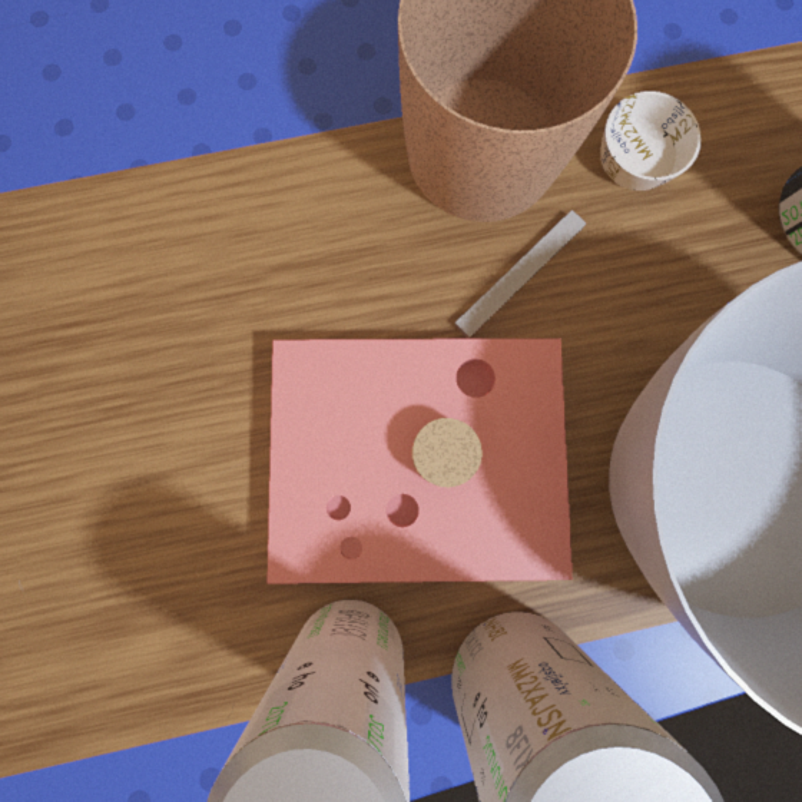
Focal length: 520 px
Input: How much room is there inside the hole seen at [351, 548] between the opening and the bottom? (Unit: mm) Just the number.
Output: 3
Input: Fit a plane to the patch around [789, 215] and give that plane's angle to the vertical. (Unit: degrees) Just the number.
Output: 0
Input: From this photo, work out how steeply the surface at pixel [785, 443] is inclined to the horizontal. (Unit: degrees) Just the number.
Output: 0
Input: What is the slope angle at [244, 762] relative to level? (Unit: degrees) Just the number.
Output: 44
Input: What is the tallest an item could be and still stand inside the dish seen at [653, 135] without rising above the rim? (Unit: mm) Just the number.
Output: 15
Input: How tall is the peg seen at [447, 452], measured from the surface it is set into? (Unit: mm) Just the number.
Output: 17
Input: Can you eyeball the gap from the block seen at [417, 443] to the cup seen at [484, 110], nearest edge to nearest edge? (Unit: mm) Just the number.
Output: 69
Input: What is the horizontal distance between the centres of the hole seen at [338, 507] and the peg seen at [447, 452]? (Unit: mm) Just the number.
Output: 57
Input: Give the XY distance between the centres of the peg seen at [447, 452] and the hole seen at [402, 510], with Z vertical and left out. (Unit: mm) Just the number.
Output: 34
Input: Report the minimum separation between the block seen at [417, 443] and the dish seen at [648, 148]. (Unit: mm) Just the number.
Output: 98
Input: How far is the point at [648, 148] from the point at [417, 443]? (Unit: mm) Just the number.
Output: 216
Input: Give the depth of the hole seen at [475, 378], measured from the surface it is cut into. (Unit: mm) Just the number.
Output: 14
